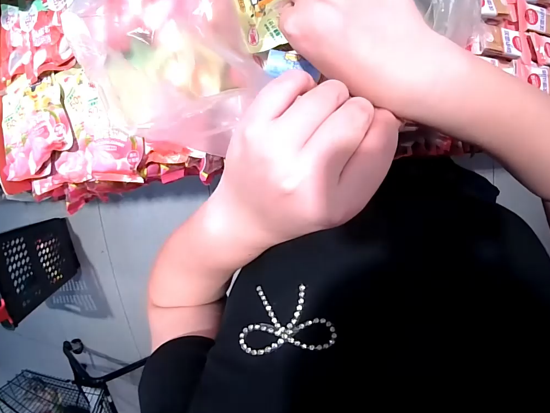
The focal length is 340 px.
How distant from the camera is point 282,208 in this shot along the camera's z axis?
15.2 cm

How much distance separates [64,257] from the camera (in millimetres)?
1526

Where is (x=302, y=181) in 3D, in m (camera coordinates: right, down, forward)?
(0.011, -0.011, 0.141)

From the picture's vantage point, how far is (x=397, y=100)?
6.20 inches

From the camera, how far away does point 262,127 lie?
151 millimetres

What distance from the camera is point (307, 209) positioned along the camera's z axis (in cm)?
14.5

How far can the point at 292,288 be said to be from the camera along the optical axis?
0.217m

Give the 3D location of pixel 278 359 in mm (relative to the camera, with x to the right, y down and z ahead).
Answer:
(1, 92, 189)

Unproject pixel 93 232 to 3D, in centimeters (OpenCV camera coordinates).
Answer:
(-96.3, 14.5, 159.9)

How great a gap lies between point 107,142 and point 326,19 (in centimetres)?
24.4

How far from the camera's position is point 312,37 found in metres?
0.158

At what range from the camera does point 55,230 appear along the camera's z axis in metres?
1.517

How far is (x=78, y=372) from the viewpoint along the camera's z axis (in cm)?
156.5
